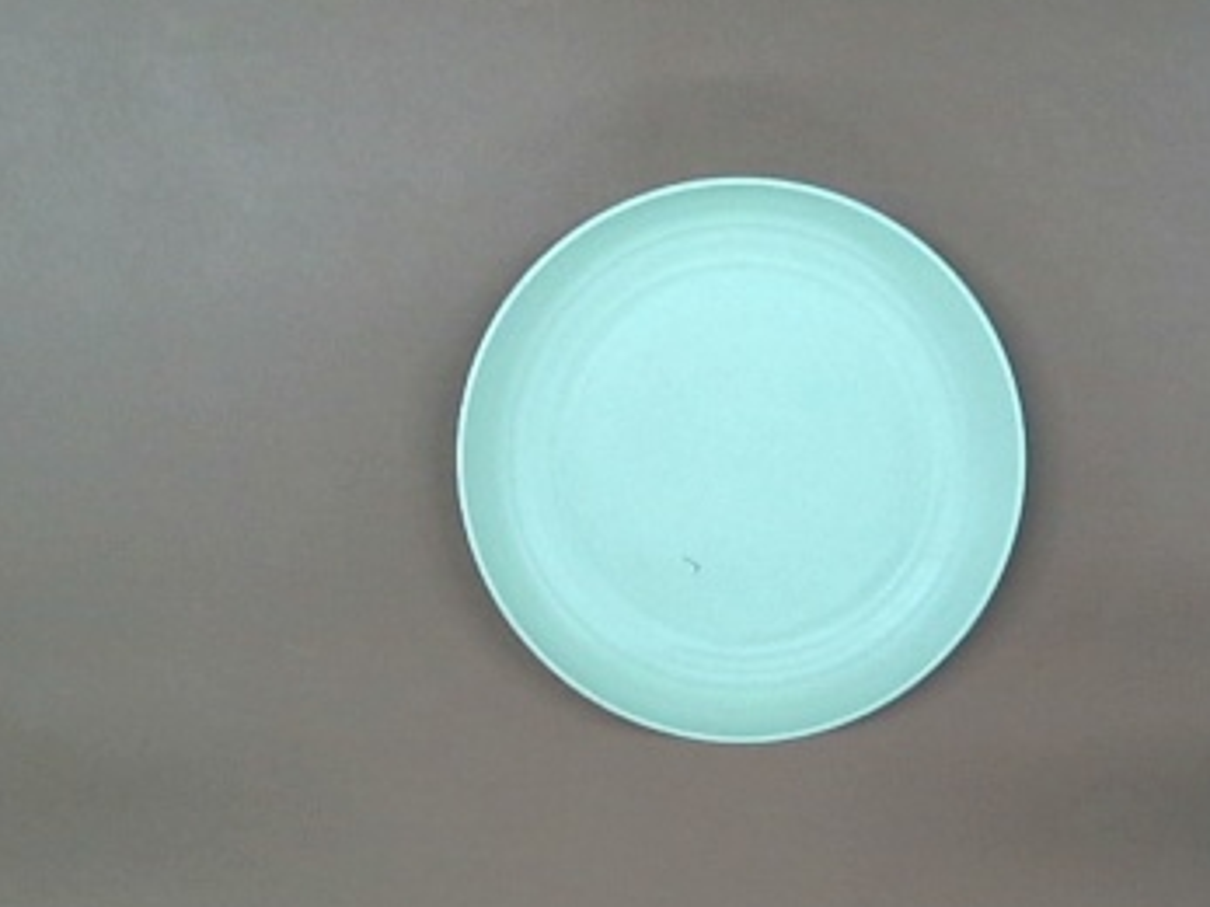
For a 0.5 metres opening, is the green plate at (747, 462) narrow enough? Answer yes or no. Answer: Yes
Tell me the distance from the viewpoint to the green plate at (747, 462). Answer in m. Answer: 0.555 metres
